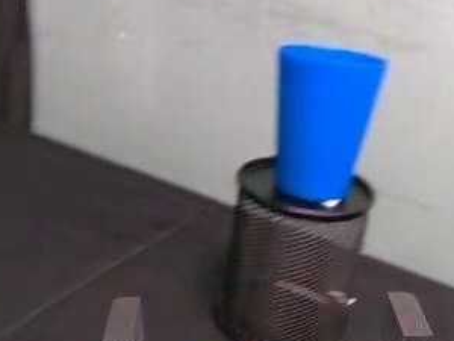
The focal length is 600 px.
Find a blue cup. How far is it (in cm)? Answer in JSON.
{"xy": [327, 84], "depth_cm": 31.8}
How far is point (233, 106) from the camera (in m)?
0.866
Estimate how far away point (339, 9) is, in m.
0.747
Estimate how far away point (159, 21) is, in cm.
91.1
